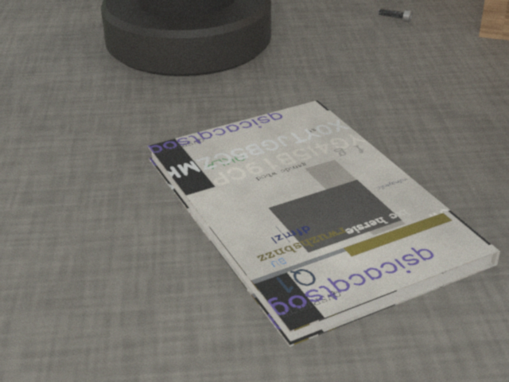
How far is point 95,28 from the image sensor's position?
0.64m

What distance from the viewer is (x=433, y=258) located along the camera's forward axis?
0.39m

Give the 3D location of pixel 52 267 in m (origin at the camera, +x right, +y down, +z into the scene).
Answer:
(-0.101, 0.038, 0.398)

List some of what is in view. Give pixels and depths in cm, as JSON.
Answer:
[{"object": "bolt", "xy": [396, 14], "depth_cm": 63.9}]

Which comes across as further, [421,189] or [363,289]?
[421,189]

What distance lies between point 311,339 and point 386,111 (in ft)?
0.70

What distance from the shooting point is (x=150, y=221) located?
428mm

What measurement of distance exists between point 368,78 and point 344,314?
24.4cm

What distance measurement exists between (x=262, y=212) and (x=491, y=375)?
0.464ft

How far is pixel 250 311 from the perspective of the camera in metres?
0.37

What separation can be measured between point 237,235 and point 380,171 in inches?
3.85

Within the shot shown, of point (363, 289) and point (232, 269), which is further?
point (232, 269)

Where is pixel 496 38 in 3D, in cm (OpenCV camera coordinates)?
(18.6, -11.7, 61.1)

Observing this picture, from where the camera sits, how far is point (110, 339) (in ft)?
1.17

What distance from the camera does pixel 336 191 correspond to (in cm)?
43.2

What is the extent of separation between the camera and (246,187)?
0.44m

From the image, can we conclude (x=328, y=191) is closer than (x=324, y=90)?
Yes

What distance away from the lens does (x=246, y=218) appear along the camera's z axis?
16.25 inches
